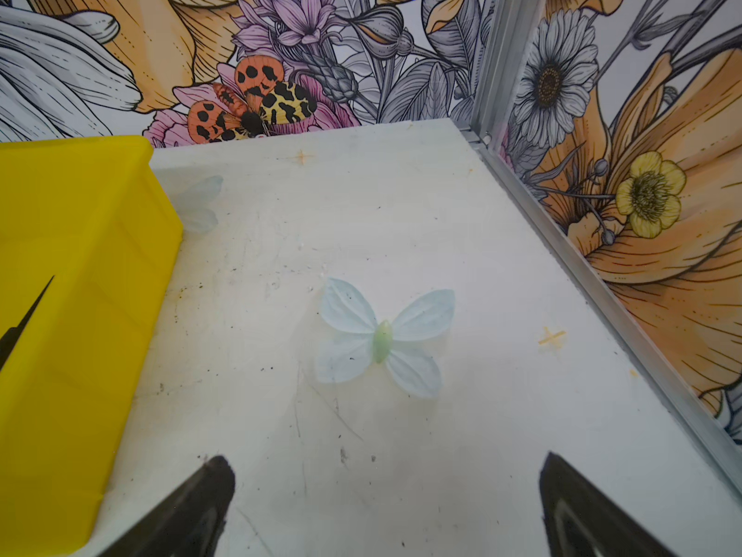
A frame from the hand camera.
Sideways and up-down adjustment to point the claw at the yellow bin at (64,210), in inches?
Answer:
Left: 9.9 in, then up: 1.2 in
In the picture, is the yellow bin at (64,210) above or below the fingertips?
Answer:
Above
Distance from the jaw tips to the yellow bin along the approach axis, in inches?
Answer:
7.4 in
